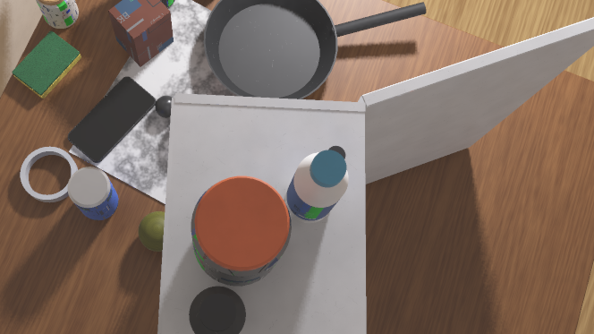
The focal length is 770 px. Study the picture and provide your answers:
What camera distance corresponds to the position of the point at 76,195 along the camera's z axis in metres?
1.197

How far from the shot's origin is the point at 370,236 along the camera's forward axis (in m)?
1.358

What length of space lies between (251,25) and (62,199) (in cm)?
46.1

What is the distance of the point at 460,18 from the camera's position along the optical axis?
7.477ft

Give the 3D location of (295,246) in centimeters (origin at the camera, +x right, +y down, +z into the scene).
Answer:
(-0.1, 8.0, 77.6)

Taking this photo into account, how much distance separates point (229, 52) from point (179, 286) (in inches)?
28.60

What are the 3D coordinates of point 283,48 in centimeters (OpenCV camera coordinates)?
(-2.6, -21.7, 141.7)

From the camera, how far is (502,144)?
1.427 m

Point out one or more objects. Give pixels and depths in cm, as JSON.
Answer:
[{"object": "pan", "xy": [279, 39], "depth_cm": 142.1}, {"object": "sponge", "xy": [46, 64], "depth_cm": 134.2}, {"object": "box", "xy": [141, 25], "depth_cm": 126.7}, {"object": "ball", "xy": [164, 107], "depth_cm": 133.0}]

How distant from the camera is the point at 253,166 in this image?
0.791m

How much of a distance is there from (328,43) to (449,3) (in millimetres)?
1000

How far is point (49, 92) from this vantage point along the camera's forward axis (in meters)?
1.357

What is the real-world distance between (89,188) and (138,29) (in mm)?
274

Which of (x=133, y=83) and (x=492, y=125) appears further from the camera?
(x=133, y=83)

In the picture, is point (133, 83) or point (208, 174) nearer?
point (208, 174)

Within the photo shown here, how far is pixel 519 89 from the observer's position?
105.4 centimetres

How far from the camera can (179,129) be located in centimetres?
79.2
